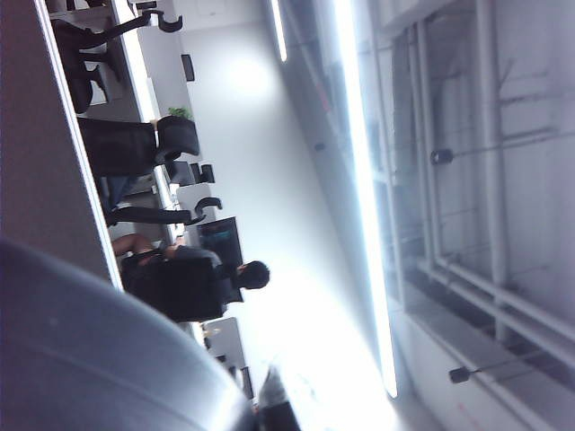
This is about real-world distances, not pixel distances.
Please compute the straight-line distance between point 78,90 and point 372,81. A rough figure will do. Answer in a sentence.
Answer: Going straight from point 78,90 to point 372,81 covers 8 feet.
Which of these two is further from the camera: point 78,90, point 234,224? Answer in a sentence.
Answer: Of point 78,90 and point 234,224, the more distant from the viewpoint is point 234,224.
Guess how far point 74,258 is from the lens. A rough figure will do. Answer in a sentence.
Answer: From where the picture was taken, point 74,258 is about 1 foot away.
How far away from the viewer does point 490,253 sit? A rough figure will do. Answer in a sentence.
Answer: In camera coordinates, point 490,253 has a depth of 10 feet.
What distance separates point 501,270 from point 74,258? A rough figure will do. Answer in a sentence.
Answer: Going straight from point 501,270 to point 74,258 covers 10 feet.
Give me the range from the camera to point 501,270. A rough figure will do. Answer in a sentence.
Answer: Measured from the camera, point 501,270 is 10 feet away.
